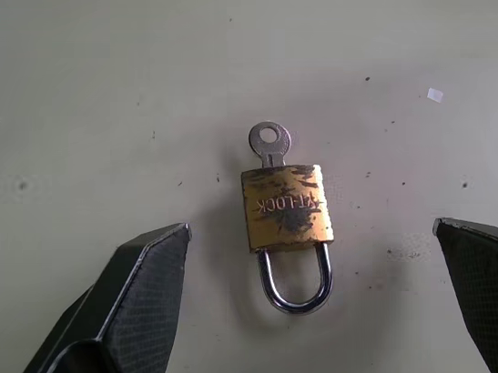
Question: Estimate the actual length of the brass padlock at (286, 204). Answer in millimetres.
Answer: Maybe 60 millimetres.

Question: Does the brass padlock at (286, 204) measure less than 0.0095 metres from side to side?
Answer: no

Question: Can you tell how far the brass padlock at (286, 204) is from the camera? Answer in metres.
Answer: About 0.102 metres from the camera.

